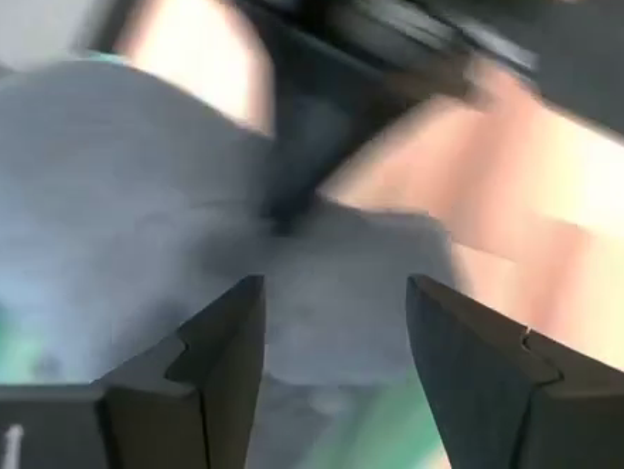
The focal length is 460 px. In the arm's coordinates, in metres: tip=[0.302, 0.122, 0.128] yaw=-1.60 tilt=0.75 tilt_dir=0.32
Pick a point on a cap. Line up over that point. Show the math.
Cap: at (95, 201)
Spot straight below the gripper: (401, 344)
Gap right in the picture ≈ -0.105 m
Gap up in the picture ≈ 0.050 m
Picture right, in the arm's axes = (cos(yaw), sin(yaw)) = (cos(-1.60), sin(-1.60)) = (-0.029, -1.000)
Picture up, in the arm's axes = (-sin(yaw), cos(yaw)) = (1.000, -0.029)
Move = gap right × picture right + gap up × picture up = -0.105 × (-0.029, -1.000) + 0.050 × (1.000, -0.029) = (0.053, 0.104) m
Target = tip + move = (0.302, 0.122) + (0.053, 0.104) = (0.355, 0.226) m
Distance to move = √(0.053² + 0.104²) = 0.117 m
Lined up to begin with (within 0.02 m)? 0.117 ≥ 0.02, so no
